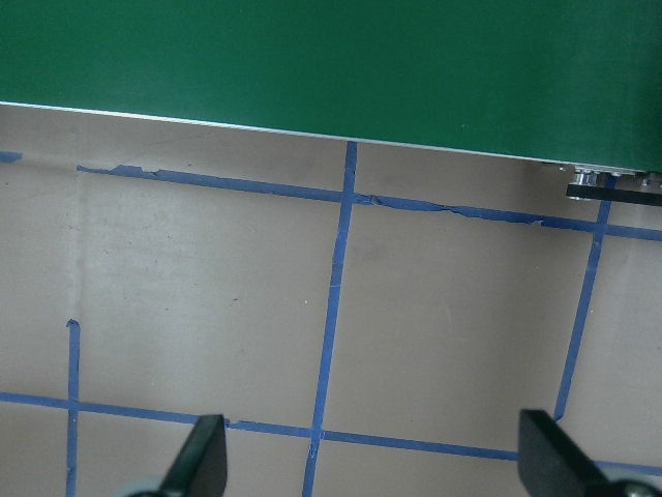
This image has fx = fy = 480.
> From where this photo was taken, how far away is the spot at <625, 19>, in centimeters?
34.7
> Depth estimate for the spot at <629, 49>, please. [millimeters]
350
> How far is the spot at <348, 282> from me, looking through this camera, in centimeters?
45.2
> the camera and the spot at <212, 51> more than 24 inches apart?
No
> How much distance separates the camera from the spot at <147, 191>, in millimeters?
440
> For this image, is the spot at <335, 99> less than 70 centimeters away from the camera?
Yes
